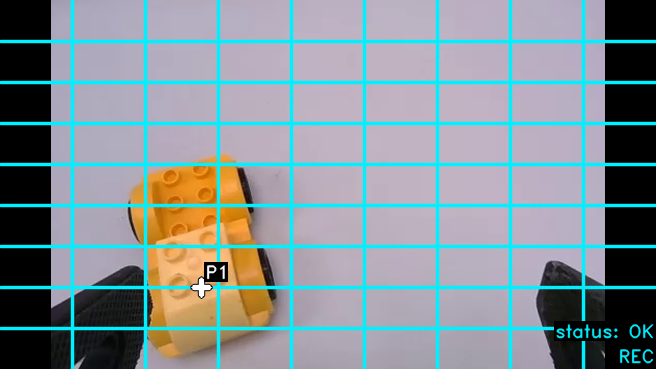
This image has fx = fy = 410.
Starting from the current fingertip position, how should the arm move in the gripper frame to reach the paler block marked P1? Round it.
6 cm left, 6 cm down, 6 cm forward

